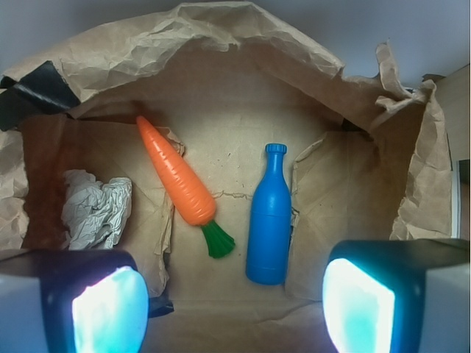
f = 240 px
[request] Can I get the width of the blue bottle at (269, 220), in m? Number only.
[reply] 0.031
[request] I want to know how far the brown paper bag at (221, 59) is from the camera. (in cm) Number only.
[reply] 17.4
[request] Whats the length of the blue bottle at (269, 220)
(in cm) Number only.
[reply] 11.0
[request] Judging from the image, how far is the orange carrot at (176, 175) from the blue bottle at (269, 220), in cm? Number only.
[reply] 7.8
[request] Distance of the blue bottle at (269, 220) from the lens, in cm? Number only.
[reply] 18.5
